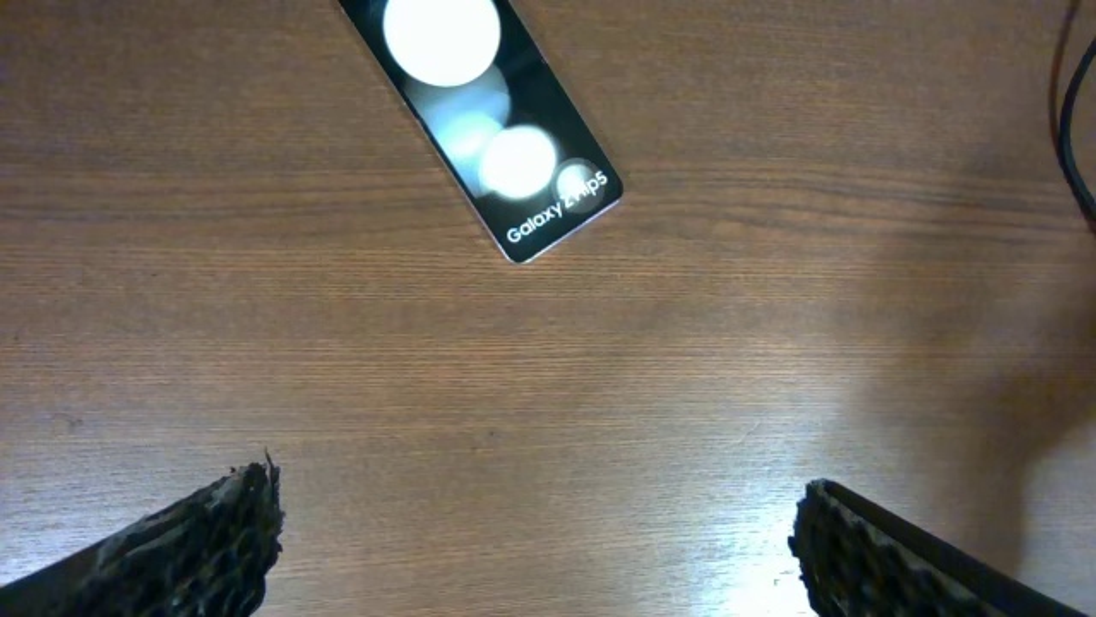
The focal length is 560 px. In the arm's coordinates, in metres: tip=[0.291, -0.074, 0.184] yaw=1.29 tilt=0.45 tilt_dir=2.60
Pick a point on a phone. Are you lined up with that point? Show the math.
Phone: at (480, 119)
Where the gripper would land: (499, 366)
Error right in the image ≈ -0.011 m
Error up in the image ≈ 0.124 m
Image right, in the arm's axes = (cos(yaw), sin(yaw)) = (cos(1.29), sin(1.29)) = (0.277, 0.961)
Image up, in the arm's axes = (-sin(yaw), cos(yaw)) = (-0.961, 0.277)
Move = error right × image right + error up × image up = -0.011 × (0.277, 0.961) + 0.124 × (-0.961, 0.277) = (-0.122, 0.024) m
New position = tip + move = (0.291, -0.074) + (-0.122, 0.024) = (0.169, -0.050) m
Distance to move = √((-0.122)² + 0.024²) = 0.124 m
Lined up (within 0.02 m)? 0.124 ≥ 0.02, so no
